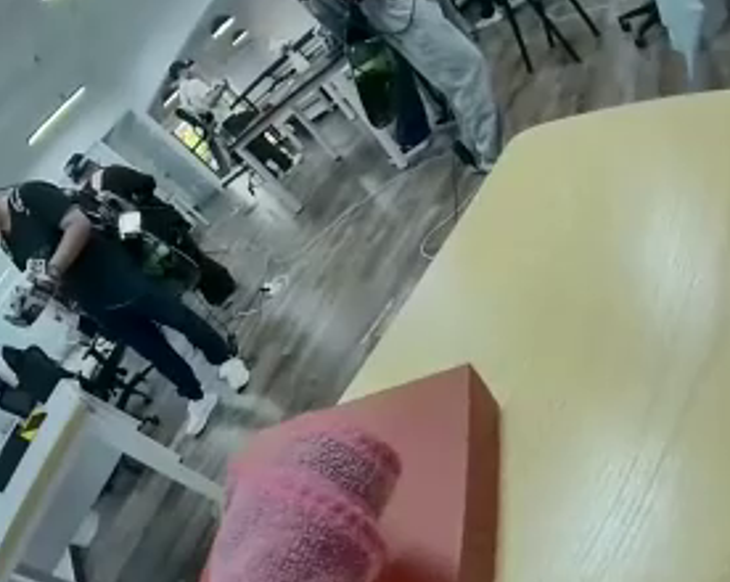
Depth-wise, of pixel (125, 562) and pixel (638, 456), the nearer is pixel (638, 456).
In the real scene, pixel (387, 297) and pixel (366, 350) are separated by 0.27 metres, point to point.
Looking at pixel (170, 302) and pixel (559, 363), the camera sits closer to pixel (559, 363).
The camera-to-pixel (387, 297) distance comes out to 1.71 metres.
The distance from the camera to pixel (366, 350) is 1.55 metres.
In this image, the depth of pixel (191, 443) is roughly 1.86 metres.
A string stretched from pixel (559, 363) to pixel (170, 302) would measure 1.87 metres.
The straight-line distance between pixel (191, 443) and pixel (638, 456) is 2.12 metres.
